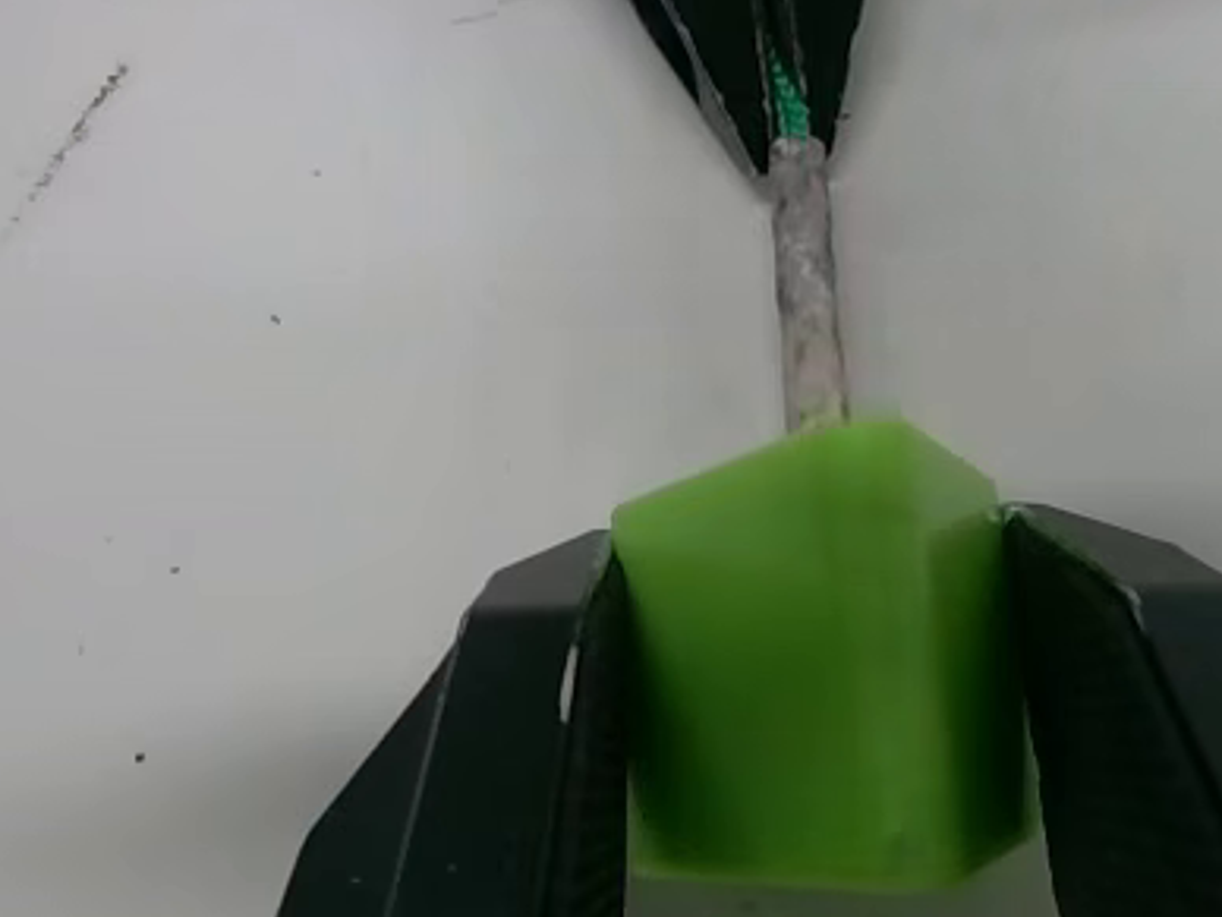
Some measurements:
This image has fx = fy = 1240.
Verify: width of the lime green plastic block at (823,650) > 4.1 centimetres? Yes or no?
no
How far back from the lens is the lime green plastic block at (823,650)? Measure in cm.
About 7.9 centimetres from the camera.
